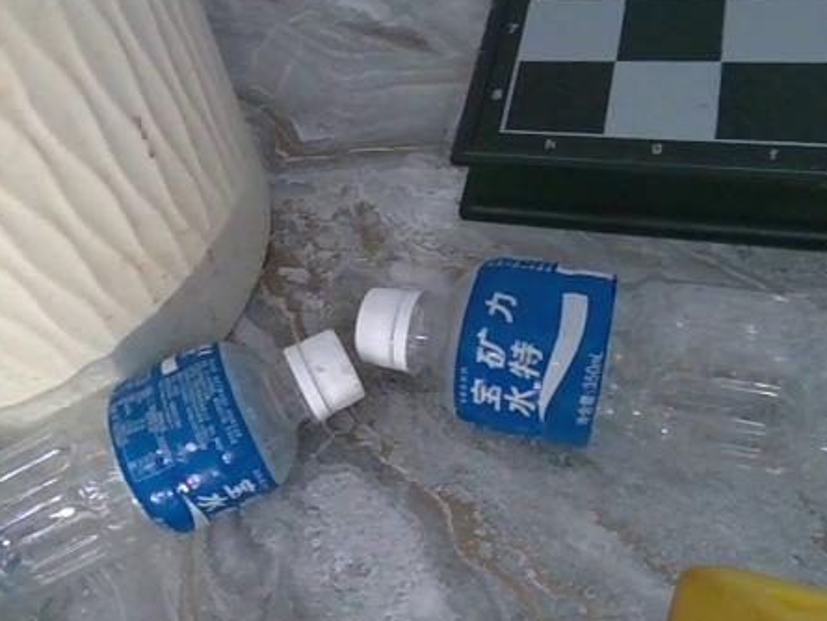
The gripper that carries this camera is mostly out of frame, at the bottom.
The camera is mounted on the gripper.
Aligning the TCP with the blue-labelled bottle located at (175,445) requires a shift to the left.
In the gripper's forward direction, the gap from the tips to the blue-labelled bottle located at (175,445) measures 143 millimeters.
